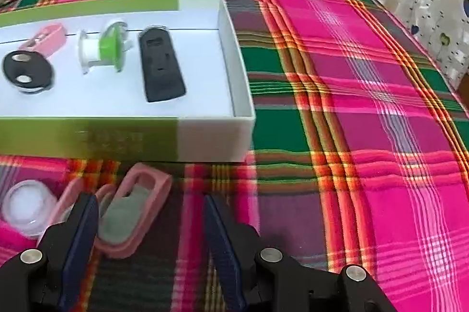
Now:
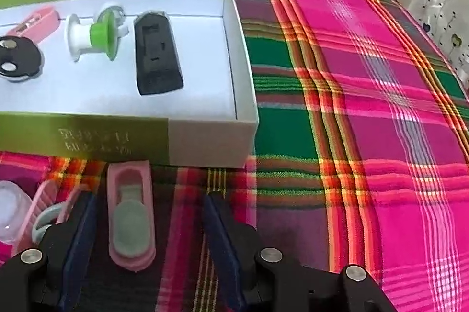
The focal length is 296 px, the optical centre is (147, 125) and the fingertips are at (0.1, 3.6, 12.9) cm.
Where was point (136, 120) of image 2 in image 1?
[148, 122]
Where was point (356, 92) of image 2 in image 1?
[343, 92]
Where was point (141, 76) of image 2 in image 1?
[148, 85]
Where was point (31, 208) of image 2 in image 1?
[59, 203]
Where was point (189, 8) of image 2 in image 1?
[188, 22]
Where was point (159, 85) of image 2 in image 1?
[165, 92]
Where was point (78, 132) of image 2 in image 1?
[96, 135]
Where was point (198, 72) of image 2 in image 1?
[199, 79]
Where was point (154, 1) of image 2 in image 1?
[155, 16]
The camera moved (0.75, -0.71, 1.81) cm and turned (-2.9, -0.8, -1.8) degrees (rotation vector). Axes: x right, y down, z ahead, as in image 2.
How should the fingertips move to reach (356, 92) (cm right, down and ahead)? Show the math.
Match in image 1: (343, 92)
Lens distortion: too large to triangulate
Depth by eye ~ 16.6 cm
Right of the camera ~ 14.4 cm
Down from the camera ~ -2.3 cm
Offset = (right, down, depth) - fingertips = (14.4, -2.3, 16.6) - (0.1, 3.6, 12.9) = (14.3, -5.9, 3.7) cm
Between the fingers? no
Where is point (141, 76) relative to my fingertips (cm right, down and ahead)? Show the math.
Match in image 1: (148, 85)
Lens distortion: small
With the camera's turn undone = (148, 85) rotated by (2.9, 0.8, 1.8) degrees = (154, 70)
Disparity in x = 154 - 141 = 13 px
Pixels from centre = 154 - 147 = 7 px
Depth = (focal length * move right - pixels from centre * move ahead) / disparity = (296 * 0.75 - 7 * 1.81) / 13 = (222 - 12.67) / 13 = 209.33 / 13 = 16.1 cm
Right of the camera = (x - centre x) * depth / focal length = (141 - 147) * 16.1 / 296 = -0.3 cm
Down from the camera = (y - centre y) * depth / focal length = (76 - 125) * 16.1 / 296 = -2.7 cm
Offset = (right, down, depth) - fingertips = (-0.3, -2.7, 16.1) - (0.1, 3.6, 12.9) = (-0.4, -6.3, 3.2) cm
Between the fingers? no
